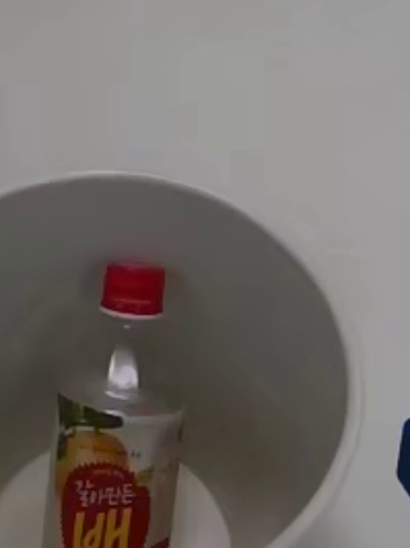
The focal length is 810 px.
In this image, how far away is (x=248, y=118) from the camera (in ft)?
2.515

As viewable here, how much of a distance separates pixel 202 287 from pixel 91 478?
0.110 metres

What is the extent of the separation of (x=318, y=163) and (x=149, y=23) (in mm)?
260

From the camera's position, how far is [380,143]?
0.757 meters

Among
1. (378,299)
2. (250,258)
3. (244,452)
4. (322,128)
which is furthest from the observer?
(322,128)

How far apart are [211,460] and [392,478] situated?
0.424 ft

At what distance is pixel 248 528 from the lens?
479 mm

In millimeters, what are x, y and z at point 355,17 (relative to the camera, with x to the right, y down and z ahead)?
(160, -276, 882)

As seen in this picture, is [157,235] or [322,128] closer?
[157,235]

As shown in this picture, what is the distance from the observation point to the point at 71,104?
76.3 centimetres

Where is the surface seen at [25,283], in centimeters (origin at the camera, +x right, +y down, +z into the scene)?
(-9.3, 0.5, 41.6)

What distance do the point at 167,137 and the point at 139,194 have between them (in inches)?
14.05

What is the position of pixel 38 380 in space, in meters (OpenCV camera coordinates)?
(-0.098, 0.062, 0.469)

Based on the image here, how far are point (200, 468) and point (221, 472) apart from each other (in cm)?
2.0

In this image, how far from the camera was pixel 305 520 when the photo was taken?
292 mm

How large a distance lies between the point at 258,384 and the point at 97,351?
0.087m

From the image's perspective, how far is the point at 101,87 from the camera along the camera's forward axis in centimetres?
78.0

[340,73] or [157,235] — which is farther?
[340,73]

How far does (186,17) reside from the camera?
865 millimetres

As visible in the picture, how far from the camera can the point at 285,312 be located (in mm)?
385

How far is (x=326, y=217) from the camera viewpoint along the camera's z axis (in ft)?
2.279

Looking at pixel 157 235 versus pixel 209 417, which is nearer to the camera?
pixel 157 235

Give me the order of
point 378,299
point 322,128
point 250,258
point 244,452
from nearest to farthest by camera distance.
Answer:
1. point 250,258
2. point 244,452
3. point 378,299
4. point 322,128
